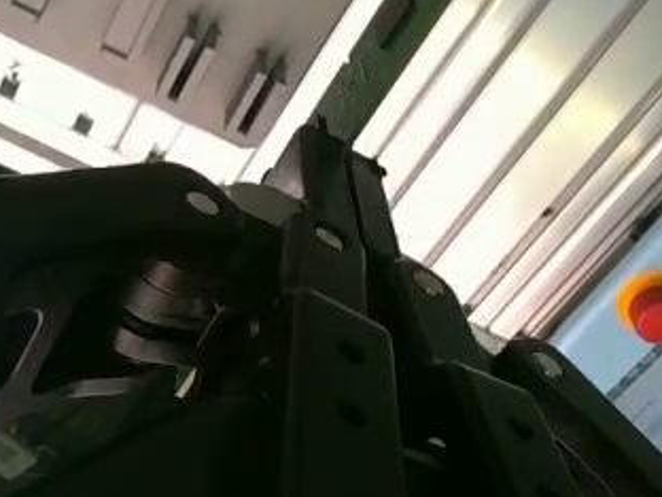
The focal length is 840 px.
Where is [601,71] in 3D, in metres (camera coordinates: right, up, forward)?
(0.132, 0.087, 0.418)

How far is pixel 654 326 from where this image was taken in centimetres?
43.9

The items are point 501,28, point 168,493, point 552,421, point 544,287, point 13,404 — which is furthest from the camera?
point 544,287

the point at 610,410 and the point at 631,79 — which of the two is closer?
the point at 610,410

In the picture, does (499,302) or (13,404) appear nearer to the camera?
(13,404)

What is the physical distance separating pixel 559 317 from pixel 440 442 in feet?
1.37

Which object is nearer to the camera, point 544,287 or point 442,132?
point 442,132

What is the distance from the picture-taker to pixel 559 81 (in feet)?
1.38

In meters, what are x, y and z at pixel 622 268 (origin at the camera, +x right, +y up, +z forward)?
(0.151, -0.010, 0.447)

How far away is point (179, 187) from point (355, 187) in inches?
1.74

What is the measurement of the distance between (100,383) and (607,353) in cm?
41.0

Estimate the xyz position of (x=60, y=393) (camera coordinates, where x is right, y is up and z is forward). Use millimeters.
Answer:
(-34, -18, 104)

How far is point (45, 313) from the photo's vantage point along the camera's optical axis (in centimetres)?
9.7

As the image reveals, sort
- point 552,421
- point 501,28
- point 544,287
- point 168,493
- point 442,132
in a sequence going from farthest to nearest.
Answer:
1. point 544,287
2. point 442,132
3. point 501,28
4. point 552,421
5. point 168,493

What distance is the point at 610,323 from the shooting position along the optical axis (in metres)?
0.46

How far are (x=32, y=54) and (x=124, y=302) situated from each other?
1.054 feet

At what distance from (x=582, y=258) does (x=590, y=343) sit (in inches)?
1.85

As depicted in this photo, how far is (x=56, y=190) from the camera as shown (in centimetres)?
10.1

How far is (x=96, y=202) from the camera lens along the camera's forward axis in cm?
10.3

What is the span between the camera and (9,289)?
8.5 centimetres

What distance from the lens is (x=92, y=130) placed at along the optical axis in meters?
0.42

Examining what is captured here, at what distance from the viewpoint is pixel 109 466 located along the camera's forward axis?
7.4 cm
